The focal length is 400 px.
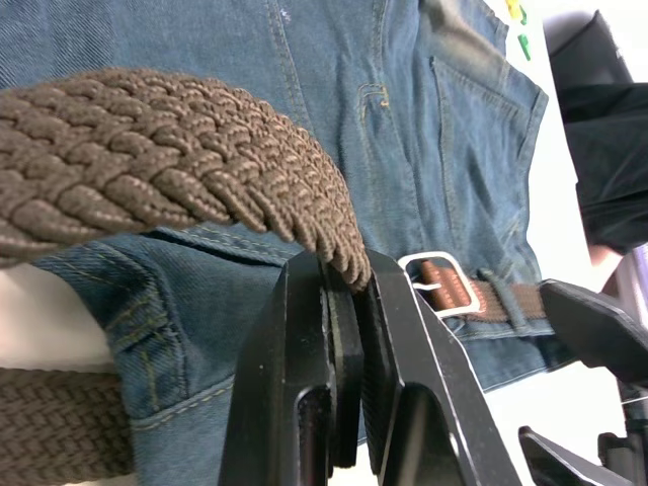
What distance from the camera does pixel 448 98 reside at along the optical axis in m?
0.318

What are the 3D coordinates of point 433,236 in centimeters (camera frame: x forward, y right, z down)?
(26.9, 7.5, -0.4)

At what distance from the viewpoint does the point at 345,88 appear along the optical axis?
240 millimetres

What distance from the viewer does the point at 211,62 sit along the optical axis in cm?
18.6

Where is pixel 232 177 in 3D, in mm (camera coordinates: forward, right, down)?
(56, -13, -9)

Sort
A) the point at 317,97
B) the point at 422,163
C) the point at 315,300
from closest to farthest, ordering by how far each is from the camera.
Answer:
1. the point at 315,300
2. the point at 317,97
3. the point at 422,163

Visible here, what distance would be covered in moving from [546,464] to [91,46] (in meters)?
0.231

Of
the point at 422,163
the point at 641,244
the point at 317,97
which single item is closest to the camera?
the point at 317,97

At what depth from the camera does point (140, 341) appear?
13.0 cm

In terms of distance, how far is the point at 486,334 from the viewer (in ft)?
0.854

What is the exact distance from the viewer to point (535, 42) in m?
0.564

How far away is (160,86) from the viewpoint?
0.208 feet

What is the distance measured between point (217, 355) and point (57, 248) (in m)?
0.109

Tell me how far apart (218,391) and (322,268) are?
0.309ft

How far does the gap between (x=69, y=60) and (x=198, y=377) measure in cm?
12.5

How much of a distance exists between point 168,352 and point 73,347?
0.108ft

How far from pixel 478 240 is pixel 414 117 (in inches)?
4.24

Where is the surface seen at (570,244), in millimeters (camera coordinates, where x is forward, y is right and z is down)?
(490, 308, 4)

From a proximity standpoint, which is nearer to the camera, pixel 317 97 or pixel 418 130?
pixel 317 97

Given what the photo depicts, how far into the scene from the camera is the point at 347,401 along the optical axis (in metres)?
0.063

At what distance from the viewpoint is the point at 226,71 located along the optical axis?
190mm

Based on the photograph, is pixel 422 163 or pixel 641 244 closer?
pixel 422 163

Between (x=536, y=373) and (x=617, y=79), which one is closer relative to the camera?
(x=536, y=373)
